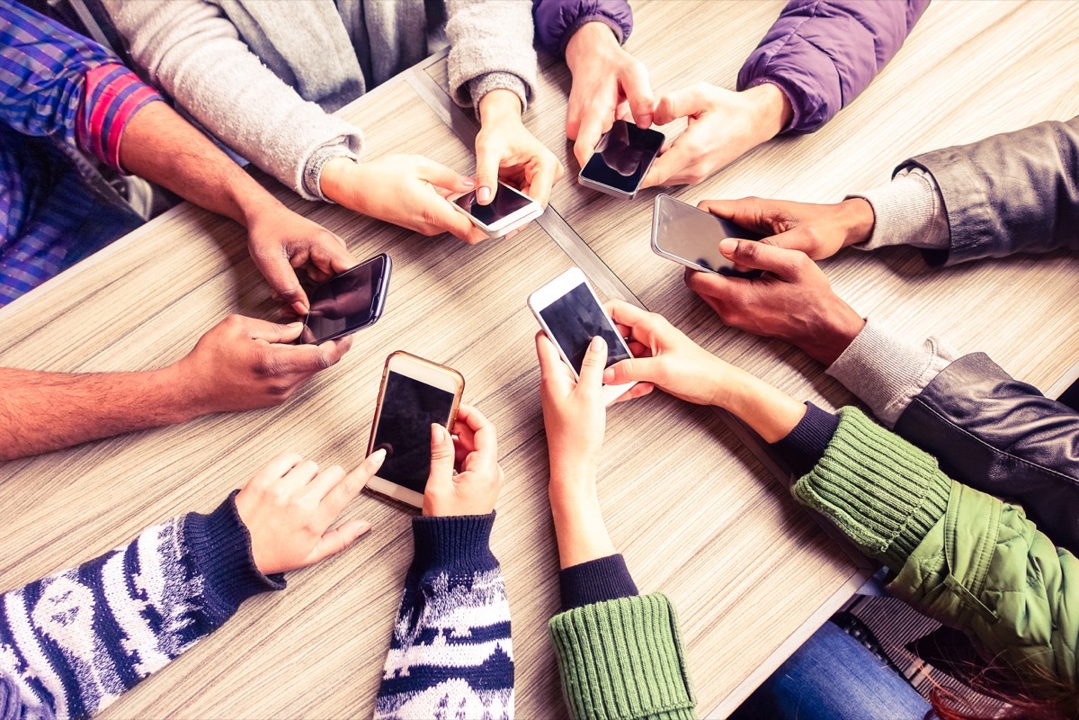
- Hey, how wide's the smartphone at [411, 422]?
- 2.7 in wide.
- How far would I have to move to get from the ribbed knit cuff at [875, 489] to the black smartphone at [695, 237] in a straight line?
- approx 11.0 in
- Am I right that the gray sweatshirt cuff at [889, 369] is wider than 7.1 in? Write 1 for yes and 0 for no.
- 0
